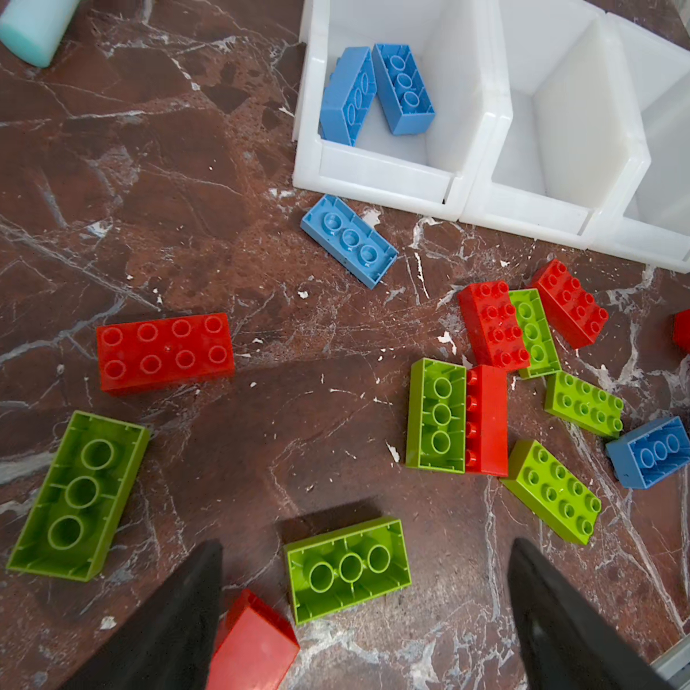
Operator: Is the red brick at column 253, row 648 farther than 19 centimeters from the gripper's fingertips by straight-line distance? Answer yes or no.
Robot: No.
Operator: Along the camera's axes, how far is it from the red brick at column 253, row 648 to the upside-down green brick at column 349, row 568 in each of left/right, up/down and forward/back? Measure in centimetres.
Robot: 4.2 centimeters to the right / 1.5 centimeters up / 3.5 centimeters forward.
